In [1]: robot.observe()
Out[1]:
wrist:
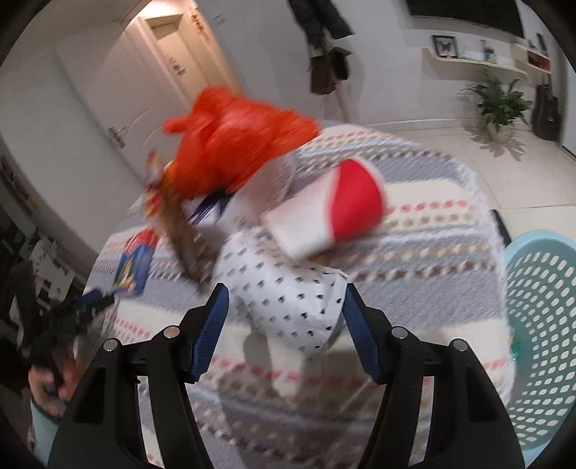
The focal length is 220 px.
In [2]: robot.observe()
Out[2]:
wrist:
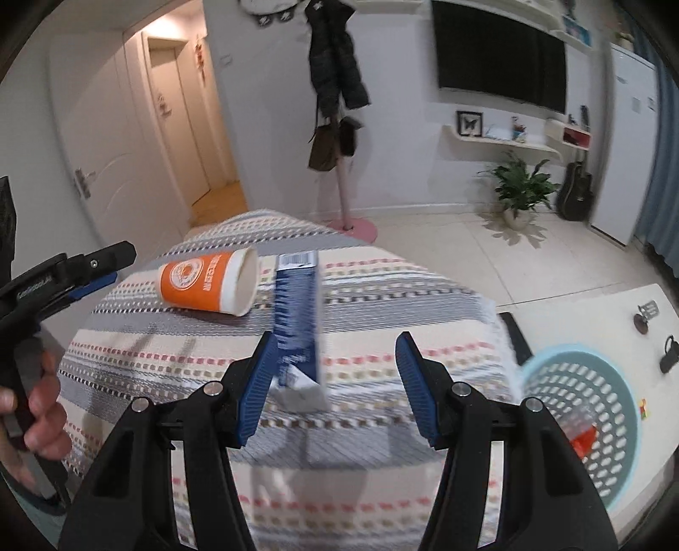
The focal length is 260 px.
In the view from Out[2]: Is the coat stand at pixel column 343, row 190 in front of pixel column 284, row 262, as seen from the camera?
Nope.
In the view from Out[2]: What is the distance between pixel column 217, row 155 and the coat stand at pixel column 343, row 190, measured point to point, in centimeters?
Approximately 228.8 centimeters.
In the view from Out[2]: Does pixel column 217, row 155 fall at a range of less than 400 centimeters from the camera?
Yep.
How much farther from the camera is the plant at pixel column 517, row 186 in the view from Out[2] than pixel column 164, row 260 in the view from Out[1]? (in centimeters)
105.0 centimeters.
